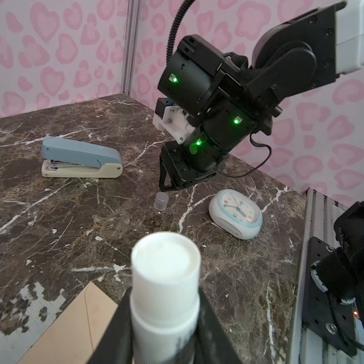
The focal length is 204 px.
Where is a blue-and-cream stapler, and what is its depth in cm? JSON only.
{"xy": [81, 158], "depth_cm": 38.6}
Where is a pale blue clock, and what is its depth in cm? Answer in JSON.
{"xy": [235, 214], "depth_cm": 39.1}
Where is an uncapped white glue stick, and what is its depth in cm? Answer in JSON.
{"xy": [165, 277], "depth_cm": 6.0}
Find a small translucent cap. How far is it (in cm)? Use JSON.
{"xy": [161, 202], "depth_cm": 39.1}
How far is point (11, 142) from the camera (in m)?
0.44
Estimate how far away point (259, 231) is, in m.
0.42
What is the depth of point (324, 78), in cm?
18.4
